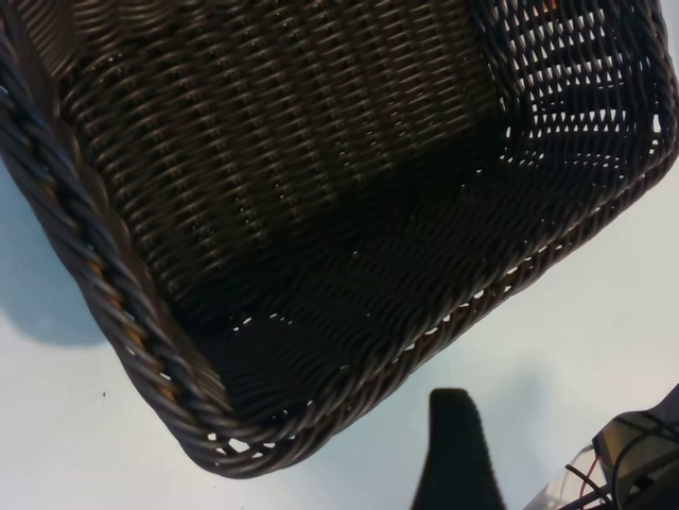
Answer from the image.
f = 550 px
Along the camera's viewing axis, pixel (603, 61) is thirty-three centimetres out.
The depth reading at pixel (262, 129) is thirty centimetres.
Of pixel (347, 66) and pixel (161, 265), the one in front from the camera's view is pixel (161, 265).
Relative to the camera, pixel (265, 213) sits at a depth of thirty centimetres.
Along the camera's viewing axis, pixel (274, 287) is thirty-one centimetres out.
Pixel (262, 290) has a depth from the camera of thirty centimetres.
